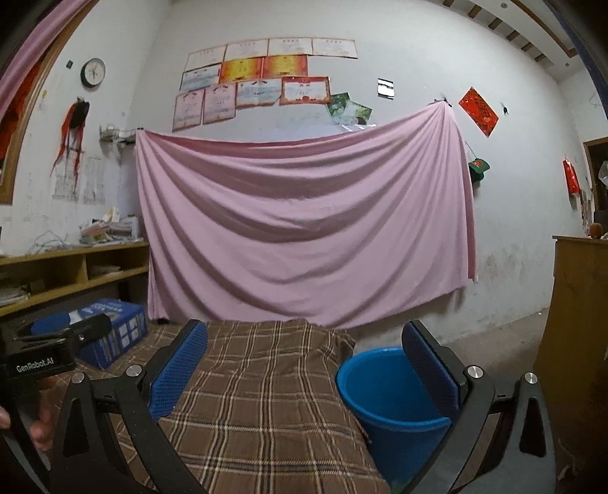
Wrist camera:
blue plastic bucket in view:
yes
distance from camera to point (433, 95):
107.1 centimeters
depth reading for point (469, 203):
103.3 centimeters
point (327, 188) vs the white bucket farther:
not in the image
